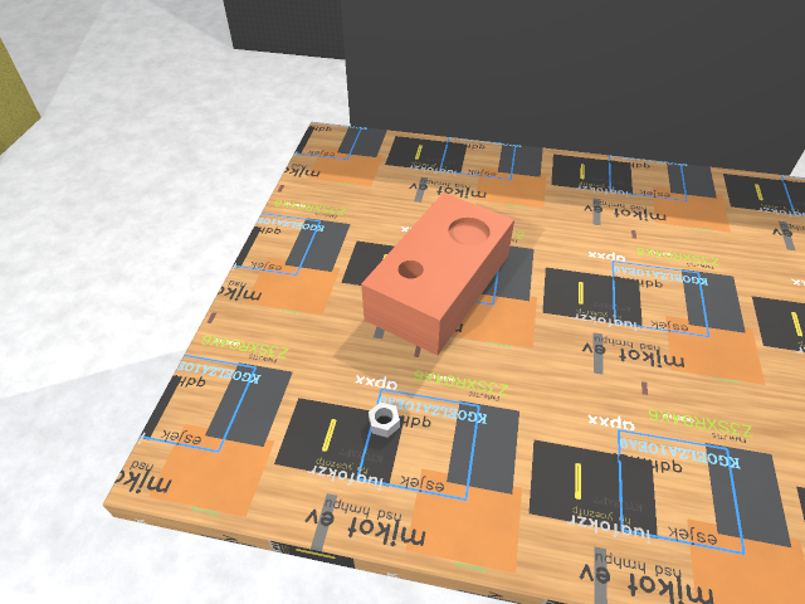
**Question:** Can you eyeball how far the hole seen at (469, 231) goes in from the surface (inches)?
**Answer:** 0.3 inches

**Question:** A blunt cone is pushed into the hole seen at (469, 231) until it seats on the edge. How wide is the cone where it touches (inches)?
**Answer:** 1.7 inches

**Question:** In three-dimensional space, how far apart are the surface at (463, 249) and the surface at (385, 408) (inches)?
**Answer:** 7.3 inches

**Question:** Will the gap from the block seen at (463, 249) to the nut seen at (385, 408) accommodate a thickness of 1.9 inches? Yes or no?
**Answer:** yes

